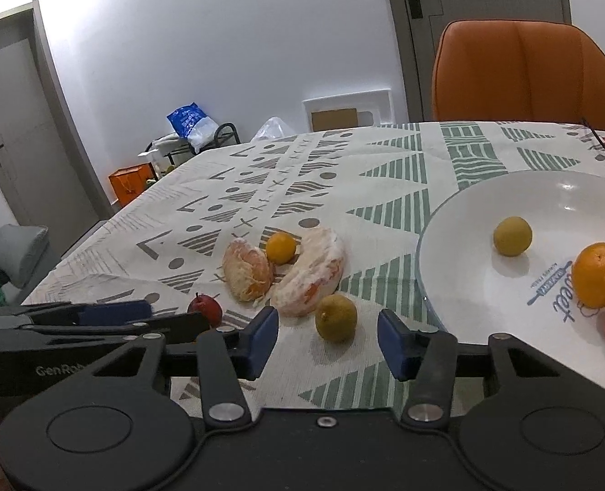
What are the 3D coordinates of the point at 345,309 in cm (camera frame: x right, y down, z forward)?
(2.4, 3.7, 19.1)

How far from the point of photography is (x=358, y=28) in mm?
1367

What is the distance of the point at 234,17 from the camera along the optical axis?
1.505m

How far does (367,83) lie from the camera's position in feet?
5.032

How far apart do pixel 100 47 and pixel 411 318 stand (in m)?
2.681

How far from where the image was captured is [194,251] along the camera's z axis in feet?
1.052

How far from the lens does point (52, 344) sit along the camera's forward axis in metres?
0.104

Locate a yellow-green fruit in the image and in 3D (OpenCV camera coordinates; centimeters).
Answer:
(336, 318), at (1.9, 4.1, 18.9)

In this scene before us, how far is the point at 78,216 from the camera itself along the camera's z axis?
7.693 feet

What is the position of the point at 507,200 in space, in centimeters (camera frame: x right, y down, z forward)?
(15.2, -3.3, 21.8)

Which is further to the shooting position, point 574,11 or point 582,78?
point 574,11

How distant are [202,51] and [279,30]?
1.661 feet

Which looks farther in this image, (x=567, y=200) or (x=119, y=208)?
(x=119, y=208)

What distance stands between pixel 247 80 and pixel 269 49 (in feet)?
0.751

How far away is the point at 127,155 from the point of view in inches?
92.29

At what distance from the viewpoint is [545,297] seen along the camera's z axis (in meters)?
0.167

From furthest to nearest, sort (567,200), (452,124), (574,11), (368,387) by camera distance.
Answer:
(574,11), (452,124), (567,200), (368,387)

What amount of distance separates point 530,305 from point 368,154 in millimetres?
283
